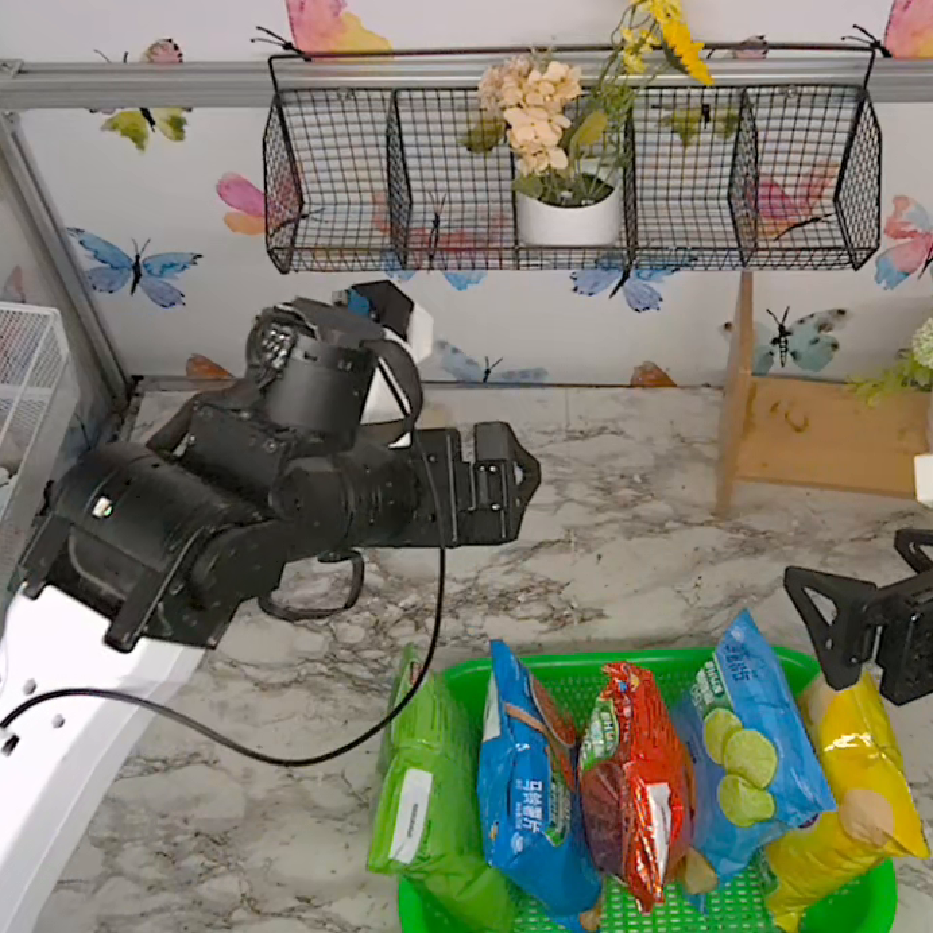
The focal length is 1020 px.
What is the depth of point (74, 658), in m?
0.390
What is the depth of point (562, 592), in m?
1.049
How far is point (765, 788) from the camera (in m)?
0.726
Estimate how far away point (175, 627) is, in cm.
40.4
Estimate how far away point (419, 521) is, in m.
0.554
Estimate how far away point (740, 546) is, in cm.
109.1
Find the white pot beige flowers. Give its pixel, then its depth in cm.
(568, 181), 91.4 cm
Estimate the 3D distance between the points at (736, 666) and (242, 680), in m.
0.485
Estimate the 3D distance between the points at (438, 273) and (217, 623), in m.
0.750
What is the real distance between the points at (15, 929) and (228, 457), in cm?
20.5
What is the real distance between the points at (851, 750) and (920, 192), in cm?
62.7
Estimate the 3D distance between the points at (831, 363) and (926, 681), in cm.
70.8
